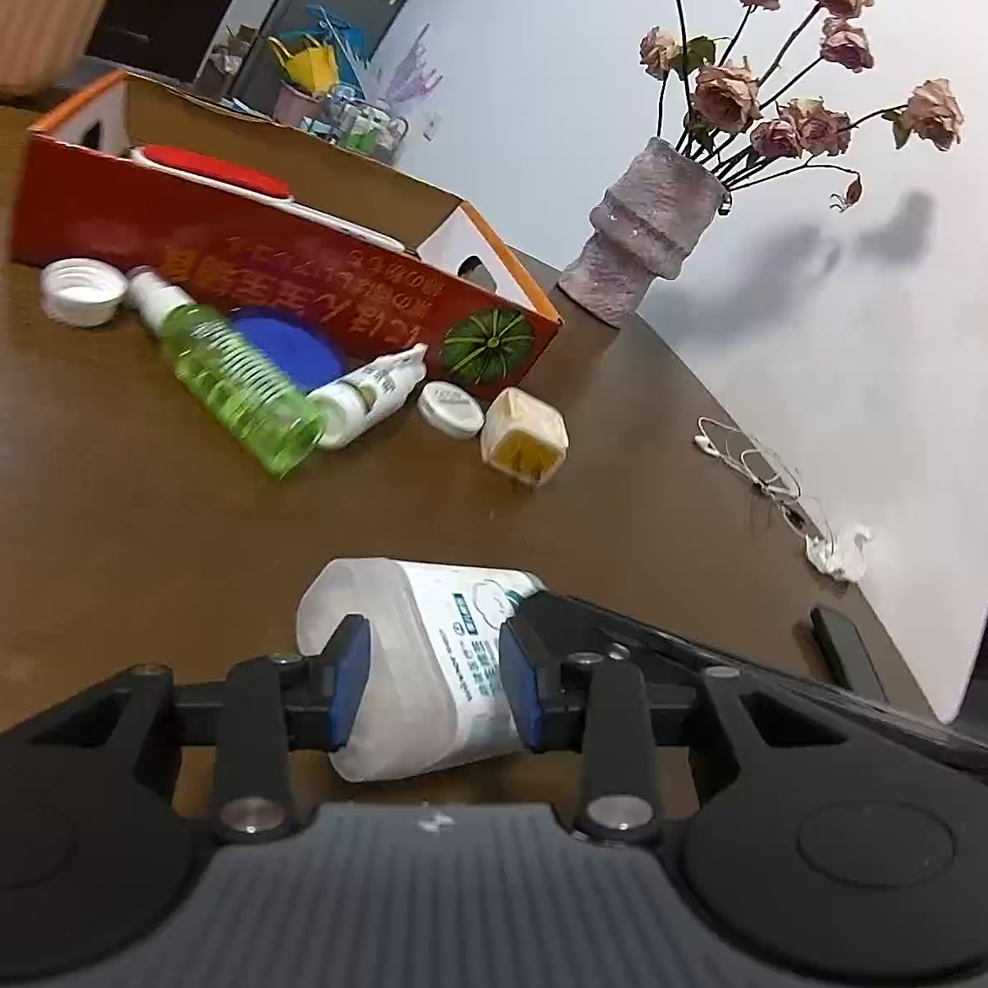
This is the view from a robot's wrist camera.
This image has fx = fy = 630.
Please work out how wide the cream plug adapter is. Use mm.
Somewhere near 51 millimeters.
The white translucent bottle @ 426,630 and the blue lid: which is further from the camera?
The blue lid is farther.
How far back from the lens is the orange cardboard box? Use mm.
I'd estimate 309 millimeters.
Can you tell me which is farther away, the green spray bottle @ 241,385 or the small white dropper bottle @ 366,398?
The small white dropper bottle is more distant.
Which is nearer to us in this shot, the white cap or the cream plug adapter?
The white cap is the nearer one.
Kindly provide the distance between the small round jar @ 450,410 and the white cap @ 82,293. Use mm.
Around 208 millimeters, point to point.
